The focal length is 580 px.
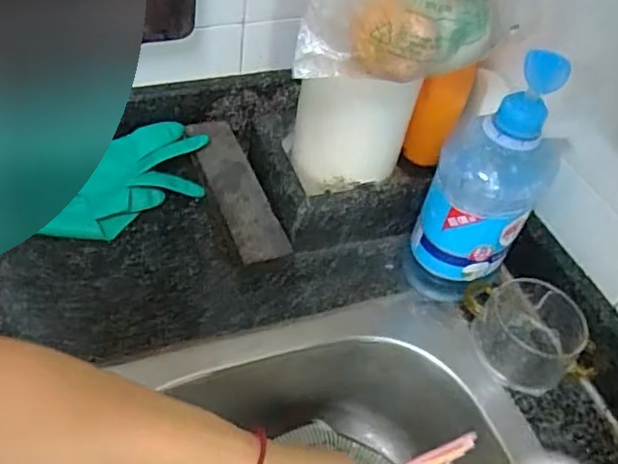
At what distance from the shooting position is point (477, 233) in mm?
507

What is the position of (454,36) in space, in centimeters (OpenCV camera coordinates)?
(10.2, -14.0, 41.0)

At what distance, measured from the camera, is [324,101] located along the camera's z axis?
1.681 feet

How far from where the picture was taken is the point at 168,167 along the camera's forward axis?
62.0 centimetres

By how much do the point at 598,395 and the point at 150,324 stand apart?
1.289 feet

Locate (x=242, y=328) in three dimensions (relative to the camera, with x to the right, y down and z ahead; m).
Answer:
(-0.063, 0.085, 0.540)

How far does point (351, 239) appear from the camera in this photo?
2.043 feet

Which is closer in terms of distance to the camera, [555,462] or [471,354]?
[555,462]

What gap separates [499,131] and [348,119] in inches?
5.12

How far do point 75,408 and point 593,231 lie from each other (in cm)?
44.1

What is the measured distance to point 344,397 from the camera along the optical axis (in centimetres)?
62.5

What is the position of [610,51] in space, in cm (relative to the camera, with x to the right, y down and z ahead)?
(23.8, -14.6, 47.5)

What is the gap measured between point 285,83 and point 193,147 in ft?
0.463

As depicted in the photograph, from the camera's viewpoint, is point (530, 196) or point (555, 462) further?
point (530, 196)

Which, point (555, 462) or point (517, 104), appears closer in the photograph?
point (555, 462)

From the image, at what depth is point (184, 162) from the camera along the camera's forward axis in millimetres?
623

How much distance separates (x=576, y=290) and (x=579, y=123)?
0.148 m

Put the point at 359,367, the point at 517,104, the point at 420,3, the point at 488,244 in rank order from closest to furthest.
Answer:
the point at 420,3
the point at 517,104
the point at 488,244
the point at 359,367

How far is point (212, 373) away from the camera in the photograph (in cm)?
52.1

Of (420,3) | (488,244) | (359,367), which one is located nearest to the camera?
(420,3)

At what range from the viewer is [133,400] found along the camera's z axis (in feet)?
1.141

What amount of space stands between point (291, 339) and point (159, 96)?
1.007 feet

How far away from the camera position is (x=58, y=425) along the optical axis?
32.8 centimetres
